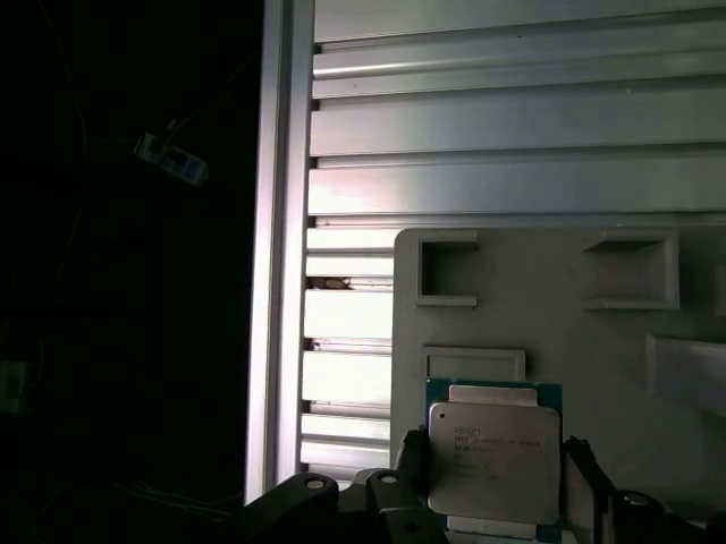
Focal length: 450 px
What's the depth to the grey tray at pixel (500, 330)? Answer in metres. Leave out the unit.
0.256
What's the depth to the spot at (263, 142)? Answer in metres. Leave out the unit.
0.299
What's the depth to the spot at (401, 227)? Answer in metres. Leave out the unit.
0.284
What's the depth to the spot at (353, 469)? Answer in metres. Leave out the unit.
0.278
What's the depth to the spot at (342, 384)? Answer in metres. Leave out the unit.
0.284
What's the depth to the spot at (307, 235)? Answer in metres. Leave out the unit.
0.294
